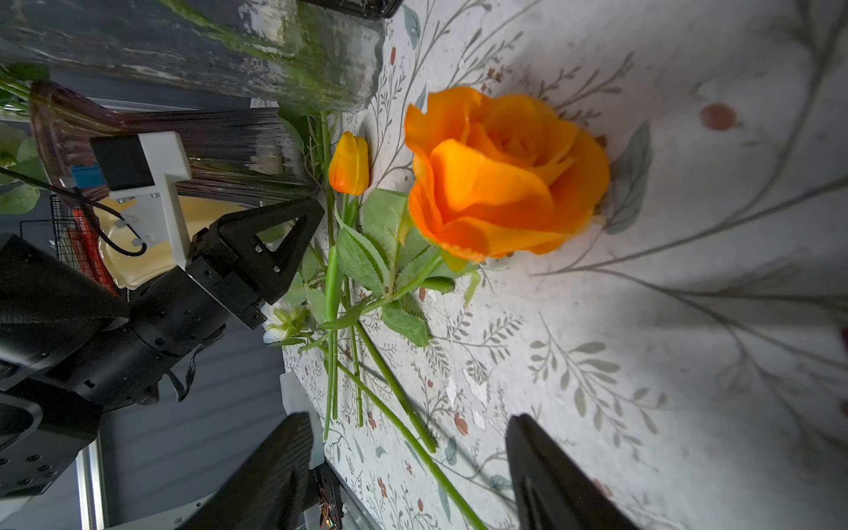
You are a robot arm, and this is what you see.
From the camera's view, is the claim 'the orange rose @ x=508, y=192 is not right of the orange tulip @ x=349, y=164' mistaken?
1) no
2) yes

2

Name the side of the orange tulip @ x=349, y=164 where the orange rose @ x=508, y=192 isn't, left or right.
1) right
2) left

2

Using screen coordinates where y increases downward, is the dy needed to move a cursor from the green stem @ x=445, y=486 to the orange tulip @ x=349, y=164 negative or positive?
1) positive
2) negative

2

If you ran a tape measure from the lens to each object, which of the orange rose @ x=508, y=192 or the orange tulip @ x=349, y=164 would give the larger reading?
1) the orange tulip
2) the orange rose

1

